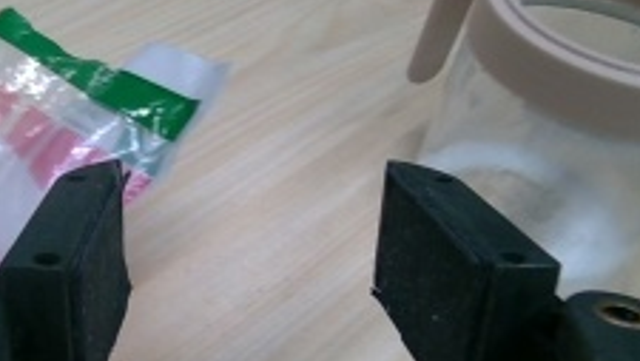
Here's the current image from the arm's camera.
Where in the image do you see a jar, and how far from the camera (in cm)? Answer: (610, 109), 17.0 cm
